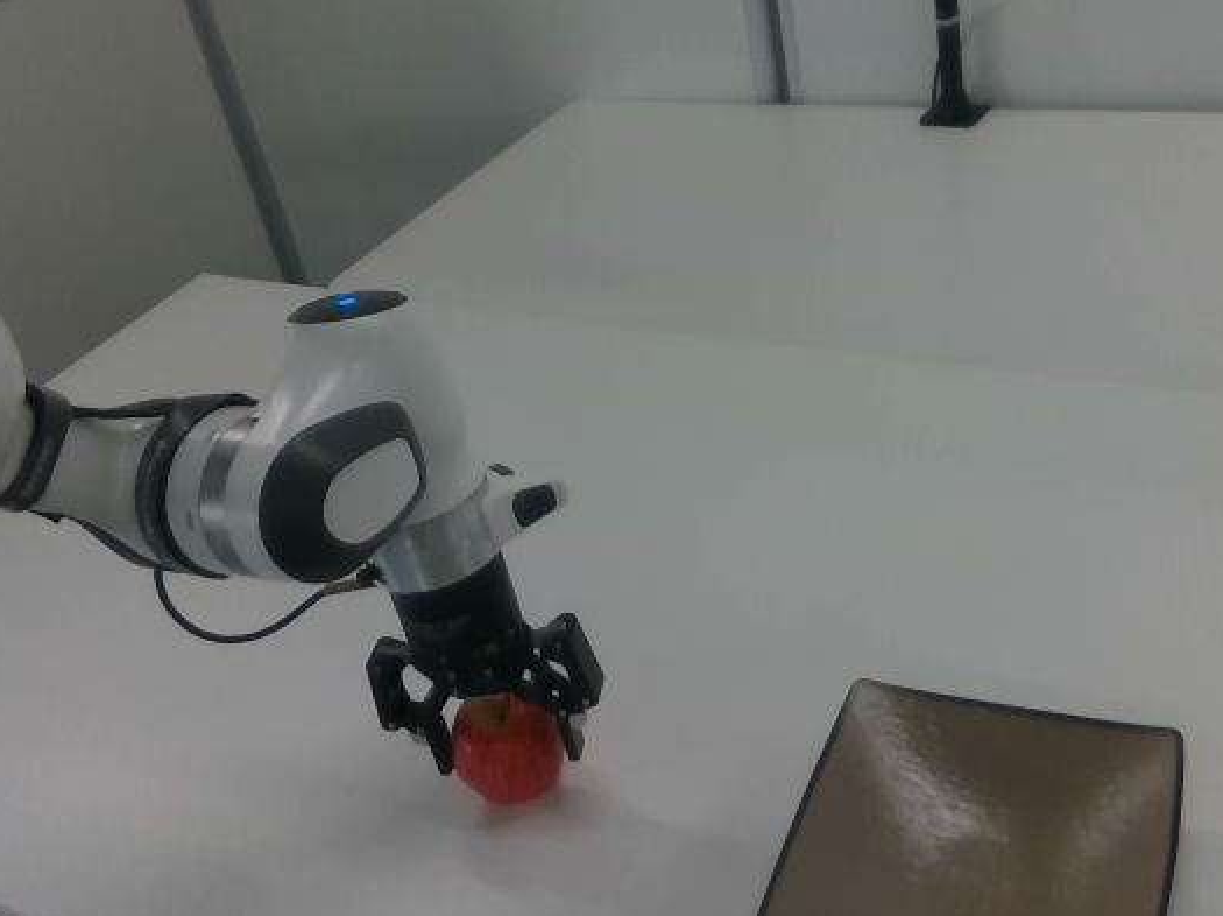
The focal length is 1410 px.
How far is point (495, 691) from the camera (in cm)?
92.6
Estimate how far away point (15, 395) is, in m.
0.597
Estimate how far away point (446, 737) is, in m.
0.969
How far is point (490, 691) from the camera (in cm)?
92.7
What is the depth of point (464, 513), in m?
0.849
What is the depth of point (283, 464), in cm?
73.6
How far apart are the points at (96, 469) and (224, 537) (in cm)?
8.5
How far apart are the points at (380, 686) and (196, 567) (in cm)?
18.7
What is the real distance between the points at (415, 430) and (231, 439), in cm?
10.5
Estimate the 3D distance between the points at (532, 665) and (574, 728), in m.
0.050
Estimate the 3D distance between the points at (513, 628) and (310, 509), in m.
0.207
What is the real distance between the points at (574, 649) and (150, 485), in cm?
28.4
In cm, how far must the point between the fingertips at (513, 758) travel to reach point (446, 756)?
4.6
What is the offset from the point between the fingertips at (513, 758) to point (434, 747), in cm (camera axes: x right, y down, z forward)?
-5.2, -1.0, -1.0
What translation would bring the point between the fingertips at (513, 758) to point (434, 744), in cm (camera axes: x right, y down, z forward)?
-5.2, -1.2, -1.1
